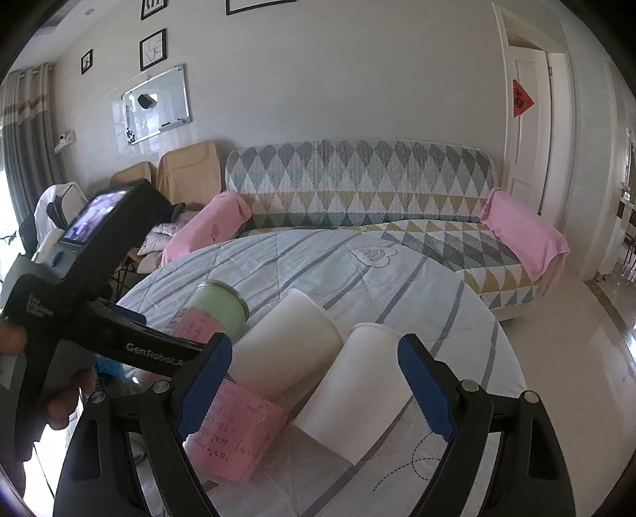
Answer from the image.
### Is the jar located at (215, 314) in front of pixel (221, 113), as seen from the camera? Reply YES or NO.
YES

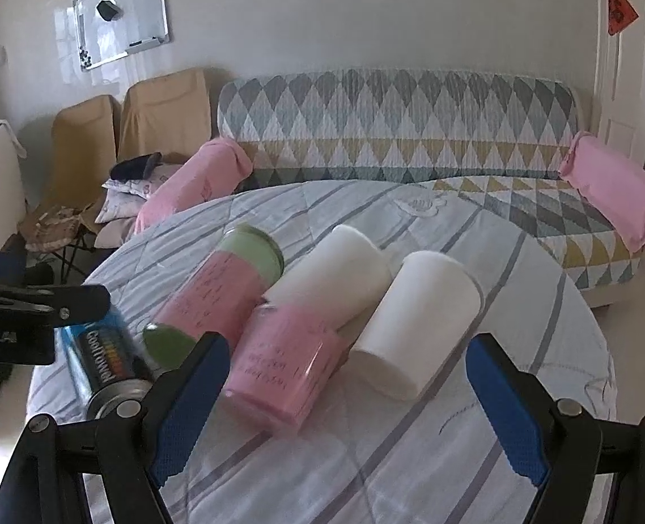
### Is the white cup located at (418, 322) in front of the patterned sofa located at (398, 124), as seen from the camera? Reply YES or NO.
YES

